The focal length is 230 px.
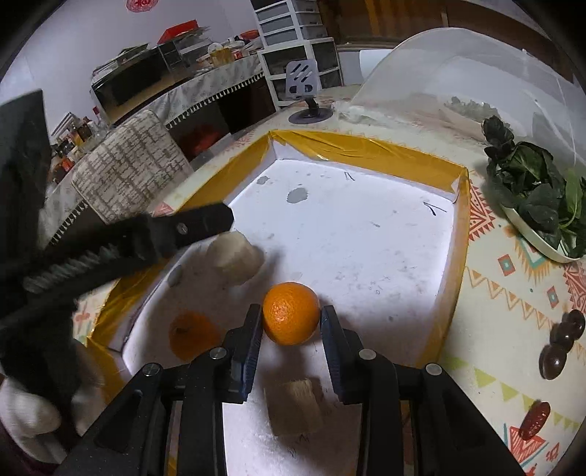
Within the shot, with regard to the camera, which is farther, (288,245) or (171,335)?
(288,245)

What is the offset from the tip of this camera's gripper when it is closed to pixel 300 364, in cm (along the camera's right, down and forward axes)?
(0.6, 3.4, 0.2)

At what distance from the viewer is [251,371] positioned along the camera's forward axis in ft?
0.259

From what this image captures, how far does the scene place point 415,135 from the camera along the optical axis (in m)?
0.256

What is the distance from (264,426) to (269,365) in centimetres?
4.3

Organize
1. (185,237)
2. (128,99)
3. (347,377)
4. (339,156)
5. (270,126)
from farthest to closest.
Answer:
(128,99)
(270,126)
(339,156)
(185,237)
(347,377)

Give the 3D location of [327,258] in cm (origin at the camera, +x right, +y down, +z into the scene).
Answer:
(2.9, 0.4, 17.3)

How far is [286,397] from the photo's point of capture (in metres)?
0.098

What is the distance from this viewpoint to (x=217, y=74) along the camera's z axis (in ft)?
2.985

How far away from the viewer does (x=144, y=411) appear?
1.71 inches

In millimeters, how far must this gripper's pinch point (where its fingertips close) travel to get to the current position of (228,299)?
66

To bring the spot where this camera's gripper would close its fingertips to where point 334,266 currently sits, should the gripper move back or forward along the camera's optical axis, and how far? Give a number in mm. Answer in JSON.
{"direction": "forward", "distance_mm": 38}

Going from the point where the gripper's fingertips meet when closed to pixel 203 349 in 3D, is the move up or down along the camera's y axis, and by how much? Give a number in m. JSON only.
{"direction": "down", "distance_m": 0.028}

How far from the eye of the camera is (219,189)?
0.229 m

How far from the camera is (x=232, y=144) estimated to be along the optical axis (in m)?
0.358

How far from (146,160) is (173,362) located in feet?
2.605

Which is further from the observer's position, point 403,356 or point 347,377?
point 403,356

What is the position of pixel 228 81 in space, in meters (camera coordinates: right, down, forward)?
(-0.353, -0.994, 0.985)

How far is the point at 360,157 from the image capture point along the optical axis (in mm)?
210

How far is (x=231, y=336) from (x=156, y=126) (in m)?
0.887

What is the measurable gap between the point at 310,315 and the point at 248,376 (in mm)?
47

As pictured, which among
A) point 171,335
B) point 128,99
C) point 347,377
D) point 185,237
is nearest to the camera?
point 347,377

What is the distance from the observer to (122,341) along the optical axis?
0.167 metres

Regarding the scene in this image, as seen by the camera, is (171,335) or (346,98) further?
(346,98)

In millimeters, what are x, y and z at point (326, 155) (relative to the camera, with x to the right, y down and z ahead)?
(41, -109, 232)

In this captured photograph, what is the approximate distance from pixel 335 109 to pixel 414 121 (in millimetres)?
137

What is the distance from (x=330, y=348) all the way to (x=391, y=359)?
0.060m
